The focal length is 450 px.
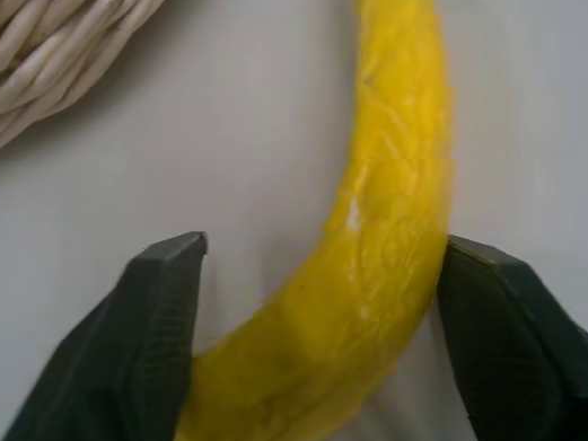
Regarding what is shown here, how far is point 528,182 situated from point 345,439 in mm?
73

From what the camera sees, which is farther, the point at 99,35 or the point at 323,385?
the point at 99,35

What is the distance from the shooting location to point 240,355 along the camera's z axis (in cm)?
7.6

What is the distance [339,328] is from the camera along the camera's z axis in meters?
0.070

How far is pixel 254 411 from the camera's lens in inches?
2.92

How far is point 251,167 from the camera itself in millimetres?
130

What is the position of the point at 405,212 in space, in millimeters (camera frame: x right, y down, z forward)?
(19, -1, 75)

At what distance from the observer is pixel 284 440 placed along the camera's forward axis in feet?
0.252

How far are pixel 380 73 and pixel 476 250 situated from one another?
37 mm

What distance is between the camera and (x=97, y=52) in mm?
127

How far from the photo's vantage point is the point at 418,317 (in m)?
0.080

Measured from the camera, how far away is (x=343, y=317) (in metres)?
0.070

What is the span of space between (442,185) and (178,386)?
57 mm

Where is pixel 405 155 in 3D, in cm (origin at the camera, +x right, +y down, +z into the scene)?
(1.9, -1.1, 7.8)

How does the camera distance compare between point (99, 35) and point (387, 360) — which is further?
point (99, 35)

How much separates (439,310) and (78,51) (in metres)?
0.116

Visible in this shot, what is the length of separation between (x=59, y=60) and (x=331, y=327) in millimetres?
107

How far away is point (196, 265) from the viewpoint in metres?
0.090

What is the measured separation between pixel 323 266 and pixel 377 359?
0.018m

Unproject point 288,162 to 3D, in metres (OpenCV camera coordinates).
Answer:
(-0.002, -0.016, 0.127)
